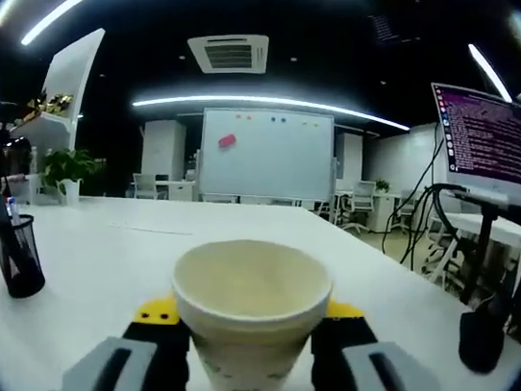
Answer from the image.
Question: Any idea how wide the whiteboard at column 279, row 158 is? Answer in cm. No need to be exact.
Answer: 59 cm

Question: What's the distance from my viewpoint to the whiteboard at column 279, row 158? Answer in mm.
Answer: 1288 mm

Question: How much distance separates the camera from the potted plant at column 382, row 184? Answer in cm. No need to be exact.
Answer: 364 cm

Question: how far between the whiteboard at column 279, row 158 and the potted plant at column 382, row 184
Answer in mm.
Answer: 3468 mm

